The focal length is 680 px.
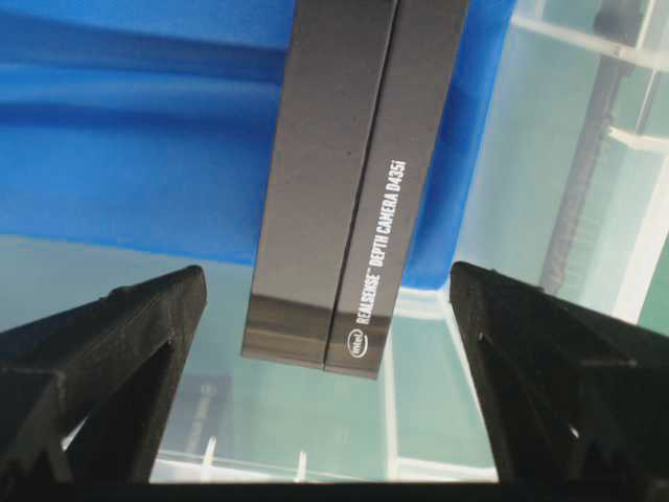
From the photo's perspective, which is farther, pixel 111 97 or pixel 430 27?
pixel 111 97

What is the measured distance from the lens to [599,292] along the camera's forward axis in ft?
0.62

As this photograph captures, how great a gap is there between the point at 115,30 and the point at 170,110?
4.0 cm

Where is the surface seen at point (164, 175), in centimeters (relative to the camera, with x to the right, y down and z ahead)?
(-7.8, -3.9, 31.7)

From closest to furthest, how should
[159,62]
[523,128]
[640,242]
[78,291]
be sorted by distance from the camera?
1. [640,242]
2. [523,128]
3. [159,62]
4. [78,291]

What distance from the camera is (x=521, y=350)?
0.11 m

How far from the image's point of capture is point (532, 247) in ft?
0.83

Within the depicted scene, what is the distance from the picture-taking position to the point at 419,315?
35.2 centimetres

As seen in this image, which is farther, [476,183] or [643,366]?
[476,183]

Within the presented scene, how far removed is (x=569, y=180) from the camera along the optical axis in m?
0.23

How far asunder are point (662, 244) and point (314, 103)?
11.0cm

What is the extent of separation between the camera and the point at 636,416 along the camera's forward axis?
0.08 meters

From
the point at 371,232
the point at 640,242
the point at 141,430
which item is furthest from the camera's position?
the point at 371,232

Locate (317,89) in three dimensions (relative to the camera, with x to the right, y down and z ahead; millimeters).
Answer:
(-4, -54, 214)

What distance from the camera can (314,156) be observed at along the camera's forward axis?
222mm

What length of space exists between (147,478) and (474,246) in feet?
0.70

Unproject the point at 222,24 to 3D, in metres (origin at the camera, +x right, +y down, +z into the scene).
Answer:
(-0.047, -0.101, 0.292)

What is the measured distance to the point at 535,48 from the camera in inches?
10.56

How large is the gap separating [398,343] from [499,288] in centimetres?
20.5

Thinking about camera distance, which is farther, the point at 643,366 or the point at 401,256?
the point at 401,256

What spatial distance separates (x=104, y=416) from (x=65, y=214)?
0.733 feet

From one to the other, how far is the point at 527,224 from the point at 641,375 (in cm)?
17.9

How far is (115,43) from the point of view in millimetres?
296
